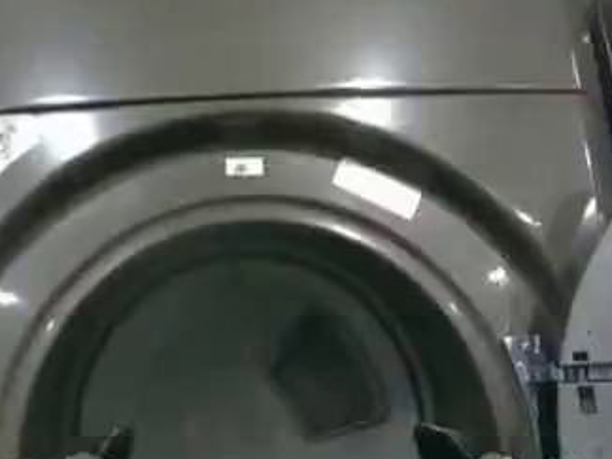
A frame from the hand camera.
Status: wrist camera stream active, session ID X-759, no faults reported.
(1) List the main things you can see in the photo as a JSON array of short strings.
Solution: ["grey front-loading laundry machine", "round door with dark window", "small white label", "larger white sticker", "metal fitting at the right edge", "dark gripper tips at the bottom"]
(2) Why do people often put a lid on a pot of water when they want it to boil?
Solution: A lid keeps heat and steam in, so the water boils sooner.
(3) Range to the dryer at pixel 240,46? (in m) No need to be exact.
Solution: approx. 0.23 m
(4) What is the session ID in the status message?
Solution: The session ID is X-759.
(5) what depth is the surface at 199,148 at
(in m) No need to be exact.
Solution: approx. 0.23 m
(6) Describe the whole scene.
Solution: The view is a close-up of the front of a shiny grey laundry machine with a large round door. Two white stickers are on the door's rim, and a dark shape shows in the window area. Dark gripper tips poke in at the bottom, and a pale surface with a metal fitting is at the right edge.
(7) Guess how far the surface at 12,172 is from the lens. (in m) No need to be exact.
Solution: approx. 0.21 m
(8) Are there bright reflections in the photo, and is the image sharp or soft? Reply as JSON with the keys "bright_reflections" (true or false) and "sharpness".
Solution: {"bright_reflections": true, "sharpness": "soft"}
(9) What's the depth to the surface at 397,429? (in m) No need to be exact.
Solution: approx. 0.22 m
